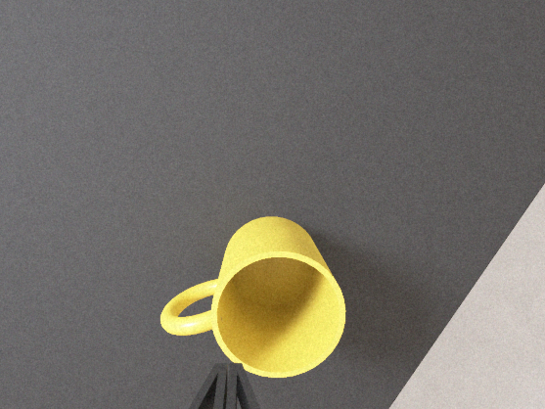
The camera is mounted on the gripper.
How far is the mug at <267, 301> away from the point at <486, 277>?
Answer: approximately 987 mm
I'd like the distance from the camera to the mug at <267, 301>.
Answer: approximately 300 mm
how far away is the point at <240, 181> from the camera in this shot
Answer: approximately 290 mm
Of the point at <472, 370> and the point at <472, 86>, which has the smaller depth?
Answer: the point at <472, 86>
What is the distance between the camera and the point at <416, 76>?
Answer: approximately 284 mm
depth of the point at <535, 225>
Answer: approximately 1083 mm
